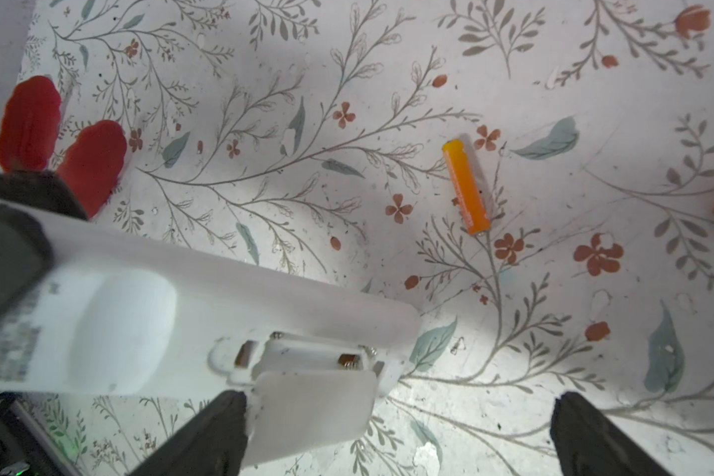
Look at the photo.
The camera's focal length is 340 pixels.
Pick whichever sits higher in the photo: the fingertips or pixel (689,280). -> pixel (689,280)
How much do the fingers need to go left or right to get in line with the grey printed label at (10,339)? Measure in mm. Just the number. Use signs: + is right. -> -99
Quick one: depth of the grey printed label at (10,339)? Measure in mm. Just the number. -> 85
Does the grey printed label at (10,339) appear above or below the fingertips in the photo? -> above
